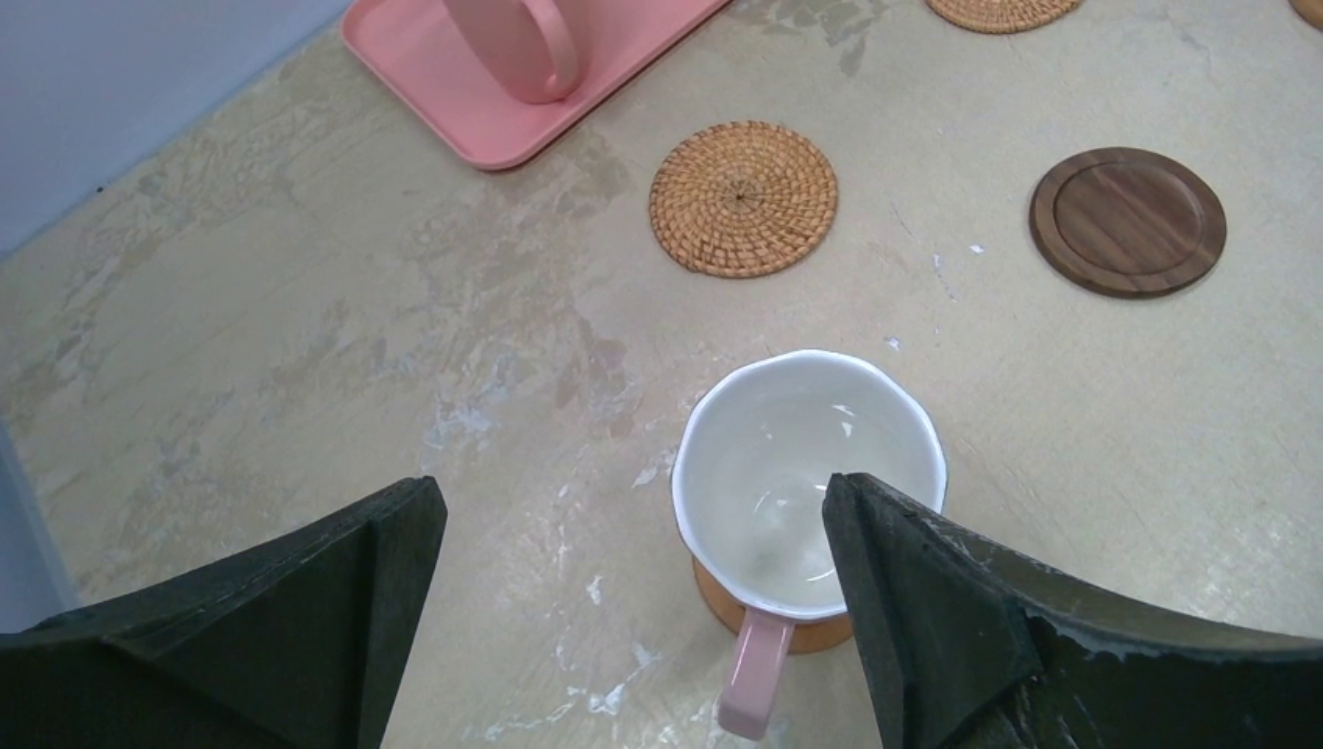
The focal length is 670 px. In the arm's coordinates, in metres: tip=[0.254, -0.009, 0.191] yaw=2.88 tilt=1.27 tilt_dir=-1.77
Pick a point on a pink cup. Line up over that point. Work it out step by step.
Pink cup: at (526, 35)
Going straight down, the gripper lands at: (683, 546)
Gap right in the image ≈ -0.093 m
Gap up in the image ≈ 0.292 m
Image right, in the arm's axes = (cos(yaw), sin(yaw)) = (cos(2.88), sin(2.88)) = (-0.966, 0.259)
Image up, in the arm's axes = (-sin(yaw), cos(yaw)) = (-0.259, -0.966)
Move = gap right · image right + gap up · image up = -0.093 · (-0.966, 0.259) + 0.292 · (-0.259, -0.966) = (0.014, -0.306) m
Target = tip + move = (0.254, -0.009) + (0.014, -0.306) = (0.268, -0.315) m
Distance to move = √(0.014² + (-0.306)²) = 0.306 m
Already lined up (within 0.02 m)? 0.306 ≥ 0.02, so no
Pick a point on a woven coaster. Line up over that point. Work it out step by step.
Woven coaster: at (741, 202)
Going straight down, the gripper lands at: (683, 546)
Gap right in the image ≈ 0.018 m
Gap up in the image ≈ 0.213 m
Image right, in the arm's axes = (cos(yaw), sin(yaw)) = (cos(2.88), sin(2.88)) = (-0.966, 0.259)
Image up, in the arm's axes = (-sin(yaw), cos(yaw)) = (-0.259, -0.966)
Move = gap right · image right + gap up · image up = 0.018 · (-0.966, 0.259) + 0.213 · (-0.259, -0.966) = (-0.073, -0.201) m
Target = tip + move = (0.254, -0.009) + (-0.073, -0.201) = (0.181, -0.210) m
Distance to move = √((-0.073)² + (-0.201)²) = 0.214 m
Already lined up (within 0.02 m)? 0.214 ≥ 0.02, so no
